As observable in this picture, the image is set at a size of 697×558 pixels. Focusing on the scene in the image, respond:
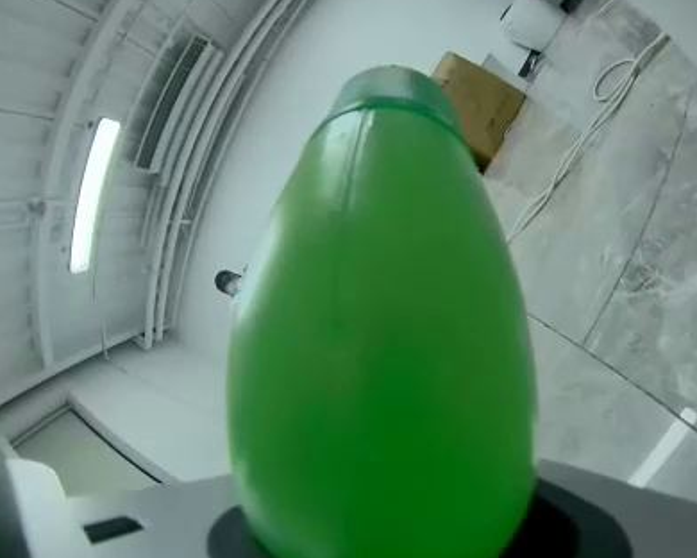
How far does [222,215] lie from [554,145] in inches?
126.29

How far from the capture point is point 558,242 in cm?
38.1

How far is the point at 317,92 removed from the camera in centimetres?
266.5

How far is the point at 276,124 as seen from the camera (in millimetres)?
2810

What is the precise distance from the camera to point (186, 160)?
8.530 ft

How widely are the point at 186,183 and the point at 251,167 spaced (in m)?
0.689

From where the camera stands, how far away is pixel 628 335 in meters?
0.169

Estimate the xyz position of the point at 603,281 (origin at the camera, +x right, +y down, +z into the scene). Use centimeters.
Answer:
(30.1, -0.7, 23.5)

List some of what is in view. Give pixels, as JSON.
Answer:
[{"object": "bottle", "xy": [377, 380]}]

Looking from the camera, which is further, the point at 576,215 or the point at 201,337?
the point at 201,337

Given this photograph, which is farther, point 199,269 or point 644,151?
point 199,269

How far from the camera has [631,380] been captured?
0.472 feet

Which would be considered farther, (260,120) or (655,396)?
(260,120)

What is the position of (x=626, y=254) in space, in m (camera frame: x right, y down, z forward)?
(0.314, -0.042, 0.211)

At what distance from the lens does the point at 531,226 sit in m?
0.527

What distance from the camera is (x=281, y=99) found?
2764 millimetres

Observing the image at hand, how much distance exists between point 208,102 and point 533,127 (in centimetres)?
285.4

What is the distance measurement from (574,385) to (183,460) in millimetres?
2774
